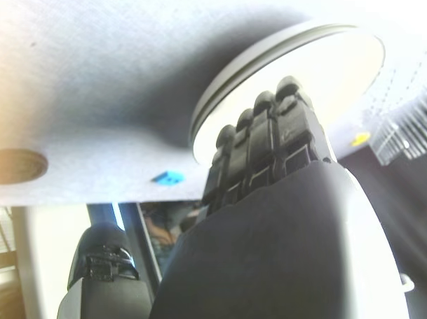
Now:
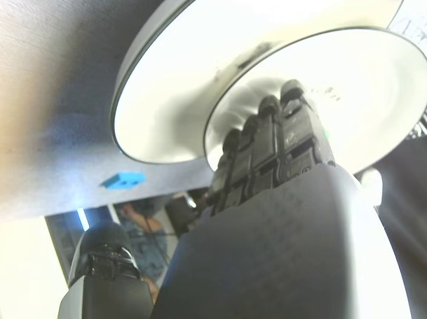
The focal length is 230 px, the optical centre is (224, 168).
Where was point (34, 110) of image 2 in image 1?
[140, 114]
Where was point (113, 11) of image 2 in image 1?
[202, 57]
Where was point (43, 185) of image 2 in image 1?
[117, 173]
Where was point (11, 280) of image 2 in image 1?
[58, 265]
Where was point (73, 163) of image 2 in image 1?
[143, 156]
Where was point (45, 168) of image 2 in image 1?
[126, 158]
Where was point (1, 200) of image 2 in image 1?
[88, 181]
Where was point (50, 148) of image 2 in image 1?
[136, 142]
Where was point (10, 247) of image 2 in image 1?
[59, 236]
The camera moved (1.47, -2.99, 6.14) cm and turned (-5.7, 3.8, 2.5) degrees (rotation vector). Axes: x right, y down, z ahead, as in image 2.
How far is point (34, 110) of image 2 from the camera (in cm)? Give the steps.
In image 1: (140, 114)
Lens distortion: small
With the camera's turn undone = (140, 114) rotated by (5.7, -3.8, -2.5) degrees = (117, 92)
Parallax in x = 117 - 34 = 83 px
Pixels from centre = 117 - 224 = -107 px
Depth = (focal length * move right - pixels from centre * move ahead) / parallax = (230 * 1.47 - (-107) * 6.14) / 83 = (338.1 - (-656.98)) / 83 = 995.08 / 83 = 12.0 cm
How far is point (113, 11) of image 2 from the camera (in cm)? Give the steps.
In image 1: (202, 57)
Lens distortion: small
With the camera's turn undone = (202, 57) rotated by (5.7, -3.8, -2.5) degrees = (179, 28)
Parallax in x = 179 - 113 = 66 px
Pixels from centre = 179 - 224 = -45 px
Depth = (focal length * move right - pixels from centre * move ahead) / parallax = (230 * 1.47 - (-45) * 6.14) / 66 = (338.1 - (-276.3)) / 66 = 614.4 / 66 = 9.3 cm
